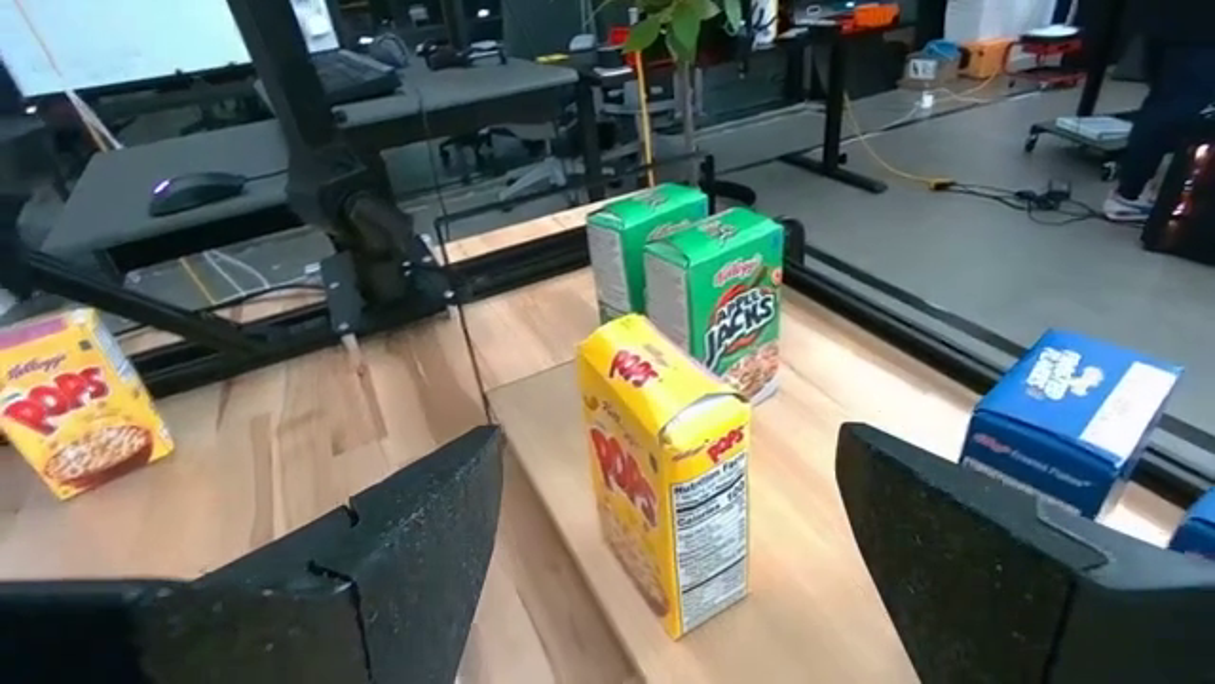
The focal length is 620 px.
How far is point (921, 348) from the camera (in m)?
0.508
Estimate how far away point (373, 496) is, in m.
0.076
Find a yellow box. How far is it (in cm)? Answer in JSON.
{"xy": [665, 477], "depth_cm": 22.1}
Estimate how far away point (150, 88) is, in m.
3.007
